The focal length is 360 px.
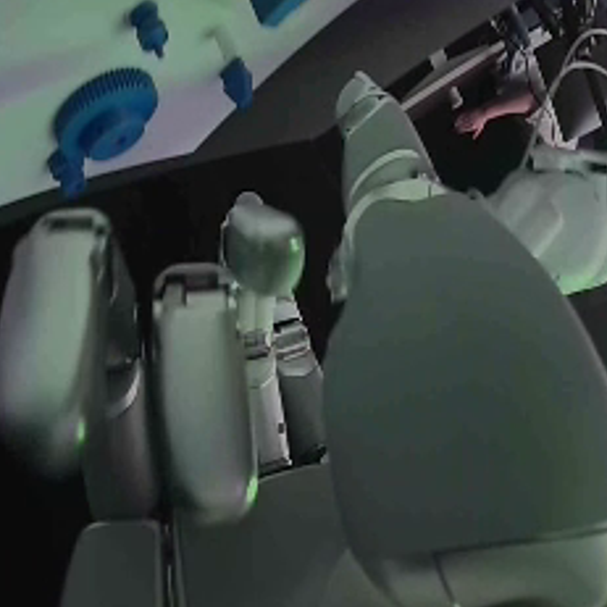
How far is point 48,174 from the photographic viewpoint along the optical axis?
0.639ft

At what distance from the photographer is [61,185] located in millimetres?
186

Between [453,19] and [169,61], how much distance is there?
16.13 inches

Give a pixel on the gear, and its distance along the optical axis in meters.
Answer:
[106, 114], 0.161 meters

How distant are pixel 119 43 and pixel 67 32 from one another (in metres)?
0.031

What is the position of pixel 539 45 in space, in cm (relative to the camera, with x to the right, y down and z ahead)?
(87.6, -76.8, 98.1)

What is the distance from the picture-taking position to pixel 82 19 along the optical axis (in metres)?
0.111

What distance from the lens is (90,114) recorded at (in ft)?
0.506

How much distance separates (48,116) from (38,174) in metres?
0.051

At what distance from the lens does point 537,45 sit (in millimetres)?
1004

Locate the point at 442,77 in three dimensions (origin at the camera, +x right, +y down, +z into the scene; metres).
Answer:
(0.603, -0.798, 1.342)

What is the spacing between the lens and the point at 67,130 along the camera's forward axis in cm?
15.3

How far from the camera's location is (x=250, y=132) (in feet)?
1.351

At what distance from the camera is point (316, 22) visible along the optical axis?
0.228m

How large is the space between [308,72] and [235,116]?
3.26 inches
